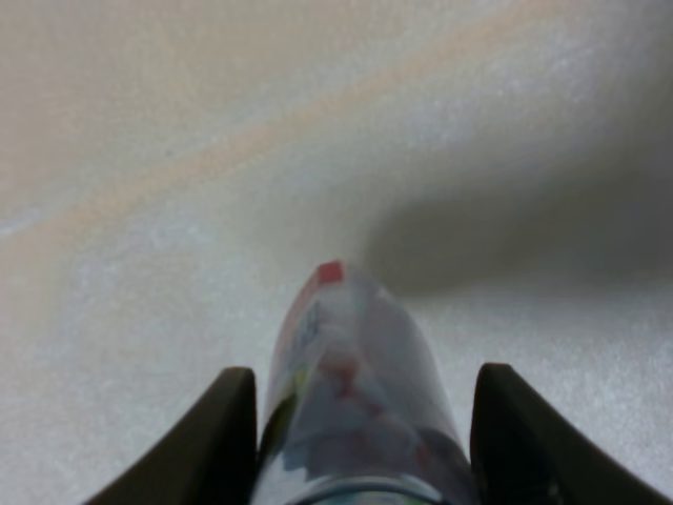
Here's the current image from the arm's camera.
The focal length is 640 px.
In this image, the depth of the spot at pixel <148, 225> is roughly 17.0 cm.
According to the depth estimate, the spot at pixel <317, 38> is 15.5 cm from the camera.
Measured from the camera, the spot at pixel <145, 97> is 15.7 cm away.
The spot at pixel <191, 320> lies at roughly 17.7 cm from the camera.
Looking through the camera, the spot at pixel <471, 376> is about 18.0 cm away.
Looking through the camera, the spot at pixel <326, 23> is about 15.3 cm away.
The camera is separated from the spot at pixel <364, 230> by 17.0 cm.
